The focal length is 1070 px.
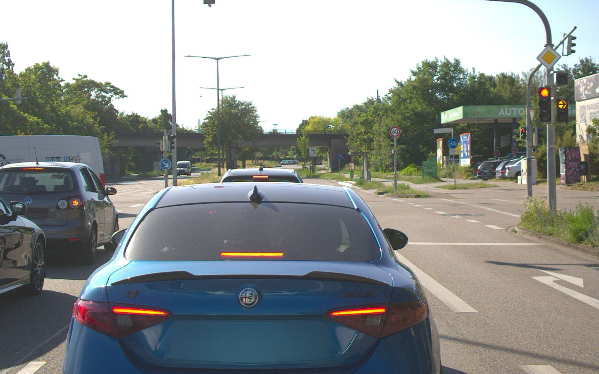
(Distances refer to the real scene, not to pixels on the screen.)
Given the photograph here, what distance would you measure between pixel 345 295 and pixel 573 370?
162 inches

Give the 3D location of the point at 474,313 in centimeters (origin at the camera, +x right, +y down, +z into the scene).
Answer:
(188, 137, 1130)

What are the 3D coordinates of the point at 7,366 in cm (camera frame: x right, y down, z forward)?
(-217, 137, 802)

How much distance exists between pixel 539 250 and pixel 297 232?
15686 millimetres

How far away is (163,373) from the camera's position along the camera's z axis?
4623 millimetres

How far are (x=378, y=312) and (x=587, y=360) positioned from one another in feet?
14.8

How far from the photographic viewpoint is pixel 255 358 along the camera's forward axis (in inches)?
182

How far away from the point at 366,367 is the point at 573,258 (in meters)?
14.6

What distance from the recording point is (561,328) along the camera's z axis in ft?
33.9

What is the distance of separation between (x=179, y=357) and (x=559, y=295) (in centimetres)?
917

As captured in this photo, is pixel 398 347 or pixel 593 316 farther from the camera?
pixel 593 316

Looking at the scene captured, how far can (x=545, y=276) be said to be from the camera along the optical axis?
15.3 meters

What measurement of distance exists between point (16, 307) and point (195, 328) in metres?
7.32

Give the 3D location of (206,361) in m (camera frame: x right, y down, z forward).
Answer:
(-0.40, 0.78, 4.70)

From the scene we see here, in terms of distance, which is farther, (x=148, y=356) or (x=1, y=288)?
(x=1, y=288)

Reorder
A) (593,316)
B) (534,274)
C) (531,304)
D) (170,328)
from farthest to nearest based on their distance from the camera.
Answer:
(534,274) → (531,304) → (593,316) → (170,328)

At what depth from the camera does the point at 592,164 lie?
55325 mm

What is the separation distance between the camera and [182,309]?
4594 mm

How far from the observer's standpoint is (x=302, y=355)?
457cm

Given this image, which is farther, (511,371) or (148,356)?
(511,371)

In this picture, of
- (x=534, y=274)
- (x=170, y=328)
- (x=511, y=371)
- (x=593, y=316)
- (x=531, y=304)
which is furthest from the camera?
(x=534, y=274)

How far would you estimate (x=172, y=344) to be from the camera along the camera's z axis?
462 cm

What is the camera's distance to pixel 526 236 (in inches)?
917
